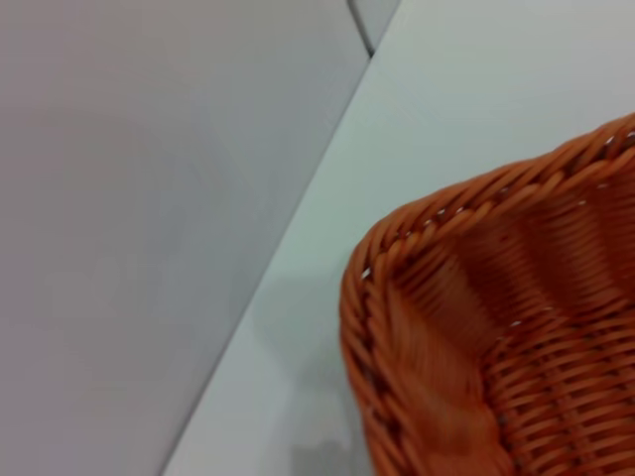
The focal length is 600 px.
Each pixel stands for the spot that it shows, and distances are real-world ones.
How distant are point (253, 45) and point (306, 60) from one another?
0.133 feet

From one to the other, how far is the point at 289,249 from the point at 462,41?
0.469ft

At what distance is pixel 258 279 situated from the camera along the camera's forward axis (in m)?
0.33

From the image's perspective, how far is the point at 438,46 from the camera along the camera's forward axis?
0.32 metres

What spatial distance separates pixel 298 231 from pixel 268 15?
4.47 inches

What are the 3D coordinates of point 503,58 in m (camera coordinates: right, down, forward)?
(0.098, -0.093, 0.309)

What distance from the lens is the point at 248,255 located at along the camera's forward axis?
30.8 cm

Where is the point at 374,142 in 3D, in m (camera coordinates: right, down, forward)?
(0.034, -0.053, 0.323)

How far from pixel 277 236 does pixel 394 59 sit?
11.6 centimetres

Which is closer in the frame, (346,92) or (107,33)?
(107,33)

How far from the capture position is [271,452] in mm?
297

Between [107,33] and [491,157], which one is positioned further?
[491,157]

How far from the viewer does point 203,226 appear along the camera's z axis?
0.888 ft

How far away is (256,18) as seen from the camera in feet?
0.84

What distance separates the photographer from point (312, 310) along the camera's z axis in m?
0.31

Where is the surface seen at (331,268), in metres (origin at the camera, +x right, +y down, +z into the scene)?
(0.011, 0.014, 0.312)

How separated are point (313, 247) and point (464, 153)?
3.58 inches

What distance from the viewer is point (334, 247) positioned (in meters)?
0.32

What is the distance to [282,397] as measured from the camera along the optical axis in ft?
1.00
